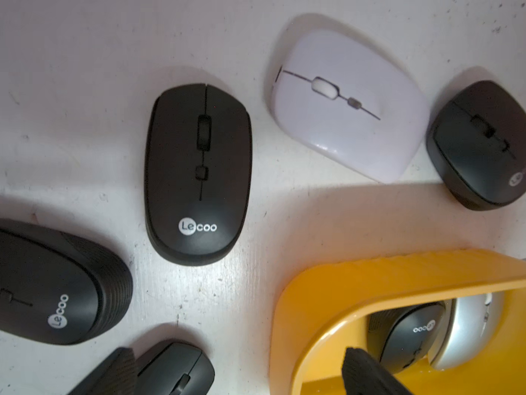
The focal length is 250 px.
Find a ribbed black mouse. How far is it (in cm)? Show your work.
Position in the image: (25, 279)
Edges: (16, 335), (43, 227)
Apparent size = √((43 - 16)² + (335 - 227)²) = 111 px
Actual size ≈ 5.7 cm
Depth = focal length × actual size / apparent size = 250 × 5.7 / 111 = 12.8 cm
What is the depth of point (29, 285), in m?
0.13
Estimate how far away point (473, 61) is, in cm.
17.4
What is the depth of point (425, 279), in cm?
16.1
